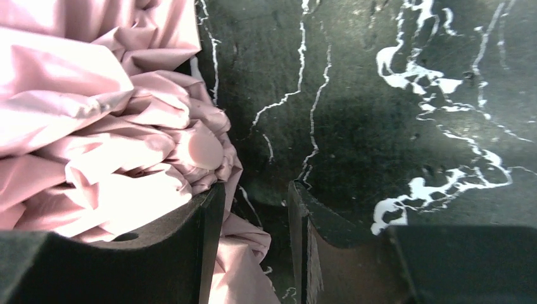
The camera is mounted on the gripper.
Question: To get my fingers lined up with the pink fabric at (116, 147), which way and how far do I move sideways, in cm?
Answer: 5.8 centimeters to the left.

